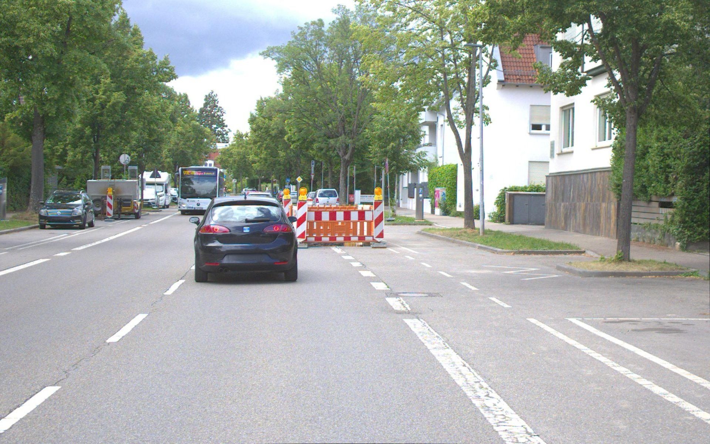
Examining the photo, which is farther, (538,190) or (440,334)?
(538,190)

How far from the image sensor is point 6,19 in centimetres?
3343

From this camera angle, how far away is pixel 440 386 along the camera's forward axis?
33.6ft

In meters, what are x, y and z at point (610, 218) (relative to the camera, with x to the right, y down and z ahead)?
(7.78, 0.02, 38.17)

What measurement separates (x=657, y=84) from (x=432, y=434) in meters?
18.3

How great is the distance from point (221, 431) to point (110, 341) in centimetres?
516

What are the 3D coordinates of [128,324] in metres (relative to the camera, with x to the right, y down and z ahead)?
(-2.60, 1.23, 14.71)

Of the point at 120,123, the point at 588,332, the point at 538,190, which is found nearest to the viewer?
the point at 588,332

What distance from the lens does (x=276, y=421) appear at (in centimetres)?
847

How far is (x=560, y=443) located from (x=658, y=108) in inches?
680

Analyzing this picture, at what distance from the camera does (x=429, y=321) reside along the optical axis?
1521 centimetres

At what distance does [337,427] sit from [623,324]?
298 inches

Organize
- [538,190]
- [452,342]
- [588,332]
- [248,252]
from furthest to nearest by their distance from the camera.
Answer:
[538,190]
[248,252]
[588,332]
[452,342]

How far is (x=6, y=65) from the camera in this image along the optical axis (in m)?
33.7

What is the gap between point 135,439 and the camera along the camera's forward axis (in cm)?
785

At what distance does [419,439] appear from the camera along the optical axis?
7949mm

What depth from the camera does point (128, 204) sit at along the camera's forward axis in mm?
65493

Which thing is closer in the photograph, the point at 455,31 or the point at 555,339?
the point at 555,339

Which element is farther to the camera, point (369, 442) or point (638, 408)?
point (638, 408)

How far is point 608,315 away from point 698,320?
1.15 metres

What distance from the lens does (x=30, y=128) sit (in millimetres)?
58799

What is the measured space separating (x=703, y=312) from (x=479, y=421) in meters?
8.87

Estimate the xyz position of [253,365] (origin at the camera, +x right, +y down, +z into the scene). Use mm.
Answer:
(-876, 1298, 11183)
